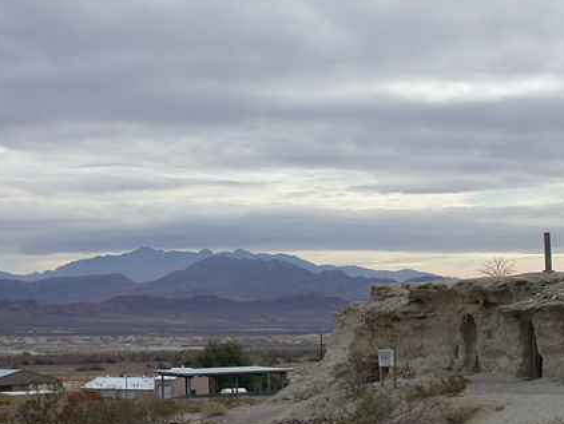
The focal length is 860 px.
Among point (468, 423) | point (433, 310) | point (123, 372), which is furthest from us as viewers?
point (123, 372)

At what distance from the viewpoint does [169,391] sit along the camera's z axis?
53961 mm

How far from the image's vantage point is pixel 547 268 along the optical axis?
36664 millimetres

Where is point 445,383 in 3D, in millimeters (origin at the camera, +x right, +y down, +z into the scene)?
(5151, 5405, 27344)

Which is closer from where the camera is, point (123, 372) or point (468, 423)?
point (468, 423)

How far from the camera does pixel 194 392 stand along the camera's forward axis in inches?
2280

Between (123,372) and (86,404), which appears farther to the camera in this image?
(123,372)

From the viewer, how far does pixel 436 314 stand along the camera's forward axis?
32.5 m

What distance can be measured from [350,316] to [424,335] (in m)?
7.96

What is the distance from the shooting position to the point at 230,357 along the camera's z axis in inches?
2672

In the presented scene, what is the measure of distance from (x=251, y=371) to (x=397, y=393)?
25.7 meters

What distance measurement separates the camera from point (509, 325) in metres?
29.0

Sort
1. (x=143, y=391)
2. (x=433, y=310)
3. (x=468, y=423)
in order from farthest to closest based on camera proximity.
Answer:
(x=143, y=391), (x=433, y=310), (x=468, y=423)

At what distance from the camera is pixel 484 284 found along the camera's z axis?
30.1m

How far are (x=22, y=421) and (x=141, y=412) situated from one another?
42.3 ft

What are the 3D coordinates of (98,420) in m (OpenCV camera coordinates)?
(-4.91, 5.58, 22.58)

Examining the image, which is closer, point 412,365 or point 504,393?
point 504,393

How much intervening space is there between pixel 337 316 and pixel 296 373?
93.6 feet

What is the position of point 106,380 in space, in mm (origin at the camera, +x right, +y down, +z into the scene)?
(-11368, 10912, 54771)

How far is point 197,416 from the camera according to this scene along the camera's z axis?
37.2 meters

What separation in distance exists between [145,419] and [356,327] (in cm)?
1039

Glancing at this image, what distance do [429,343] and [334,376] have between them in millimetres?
5015

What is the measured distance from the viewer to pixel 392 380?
3208cm
